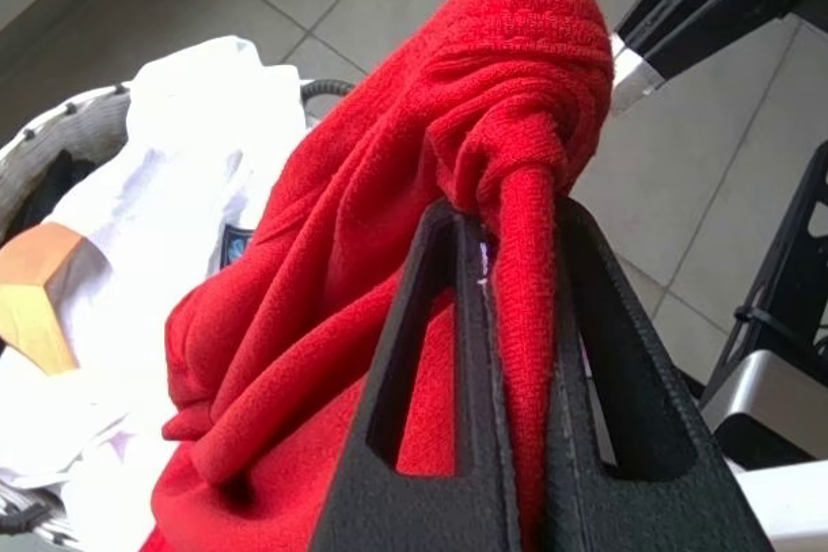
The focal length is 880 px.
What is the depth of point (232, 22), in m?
1.18
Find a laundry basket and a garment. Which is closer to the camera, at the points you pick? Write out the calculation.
Laundry basket: pixel (78, 129), depth ≈ 73.1 cm
Garment: pixel (65, 427), depth ≈ 64.1 cm
Comparison: 64.1 < 73.1
Closer to the camera: garment
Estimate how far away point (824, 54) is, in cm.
150.3
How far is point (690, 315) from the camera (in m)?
1.23
